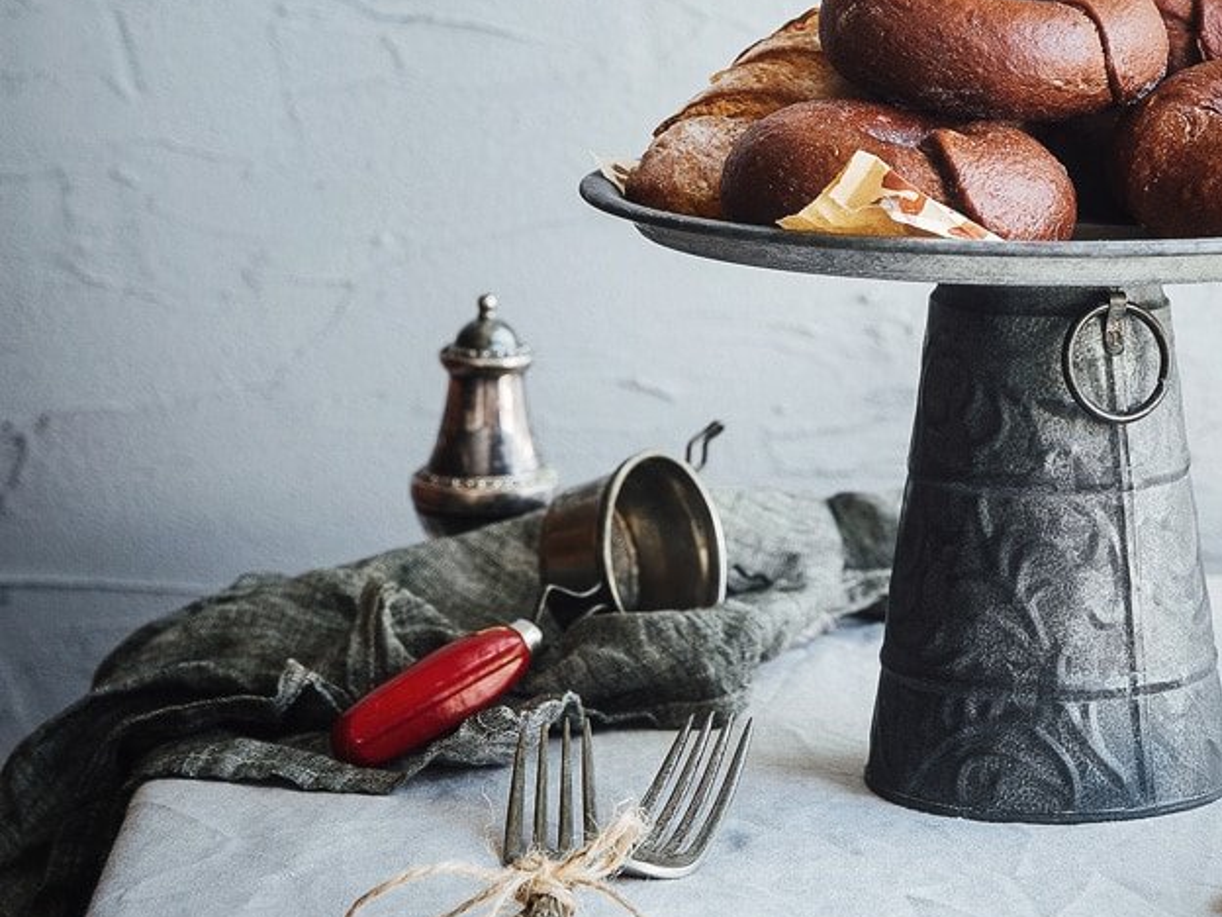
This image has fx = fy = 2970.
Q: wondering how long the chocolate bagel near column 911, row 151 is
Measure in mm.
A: roughly 104 millimeters
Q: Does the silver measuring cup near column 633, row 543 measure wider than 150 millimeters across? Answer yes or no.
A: no
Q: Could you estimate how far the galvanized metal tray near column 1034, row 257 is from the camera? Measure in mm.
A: roughly 856 millimeters
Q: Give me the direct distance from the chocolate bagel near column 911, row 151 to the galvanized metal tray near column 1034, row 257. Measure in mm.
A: roughly 78 millimeters
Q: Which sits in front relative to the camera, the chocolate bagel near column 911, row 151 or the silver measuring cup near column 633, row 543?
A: the chocolate bagel
